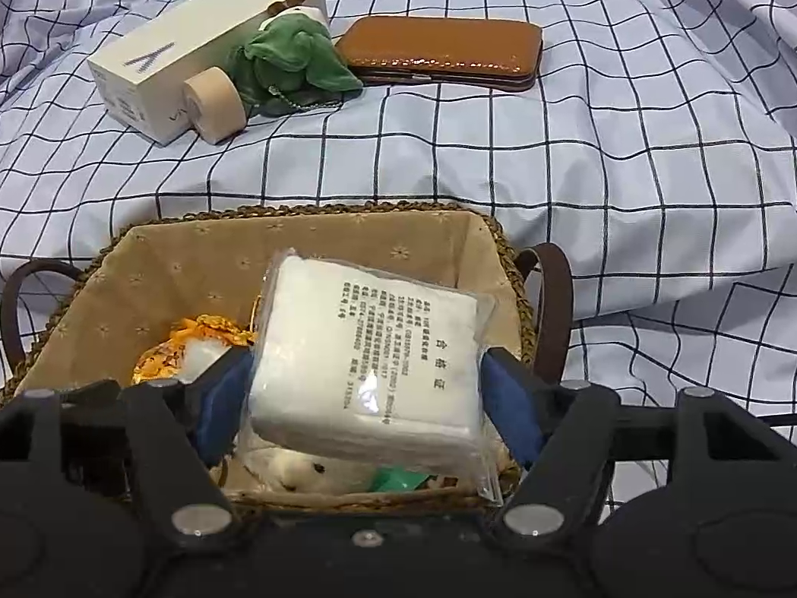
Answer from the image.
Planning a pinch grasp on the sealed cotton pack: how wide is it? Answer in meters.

0.052 m

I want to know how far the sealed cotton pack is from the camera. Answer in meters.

0.126 m

